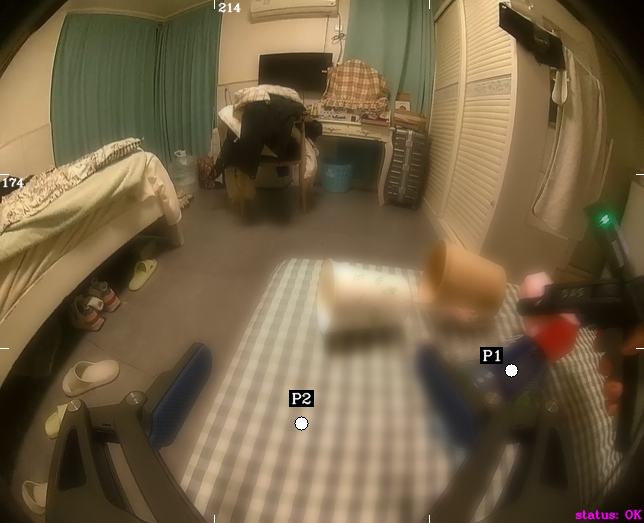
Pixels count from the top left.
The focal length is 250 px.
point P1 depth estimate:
12.8 centimetres
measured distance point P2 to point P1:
16.6 centimetres
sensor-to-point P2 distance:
16.9 centimetres
